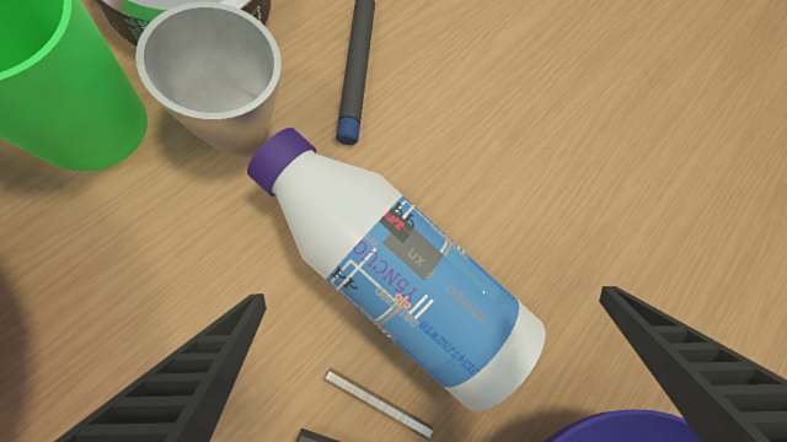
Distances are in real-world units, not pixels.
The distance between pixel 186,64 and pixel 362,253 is 11.8 cm.
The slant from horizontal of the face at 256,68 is 79 deg.
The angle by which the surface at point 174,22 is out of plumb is 6 deg.
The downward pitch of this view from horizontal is 71 deg.
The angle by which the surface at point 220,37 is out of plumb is 9 deg.
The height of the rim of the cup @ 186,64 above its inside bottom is 4.4 cm.
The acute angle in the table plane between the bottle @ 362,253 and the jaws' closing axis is 42 deg.
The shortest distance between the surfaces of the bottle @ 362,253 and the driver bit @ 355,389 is 2.1 cm.
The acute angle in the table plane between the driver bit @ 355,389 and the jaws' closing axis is 31 deg.
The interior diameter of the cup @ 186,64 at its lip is 4.7 cm.
